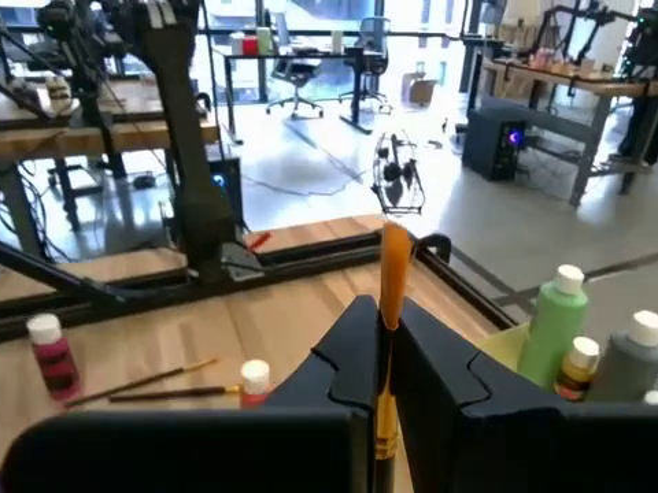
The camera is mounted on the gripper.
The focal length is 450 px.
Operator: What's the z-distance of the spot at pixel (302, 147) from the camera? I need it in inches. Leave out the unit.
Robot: 158.0
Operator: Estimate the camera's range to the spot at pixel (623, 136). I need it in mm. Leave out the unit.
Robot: 3388
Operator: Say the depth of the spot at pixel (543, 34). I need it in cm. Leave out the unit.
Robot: 329.3
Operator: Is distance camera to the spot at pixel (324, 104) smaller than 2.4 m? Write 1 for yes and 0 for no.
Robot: 0
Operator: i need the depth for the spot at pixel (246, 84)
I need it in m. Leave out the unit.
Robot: 4.717
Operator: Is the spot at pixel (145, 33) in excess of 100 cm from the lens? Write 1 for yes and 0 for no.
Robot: 0
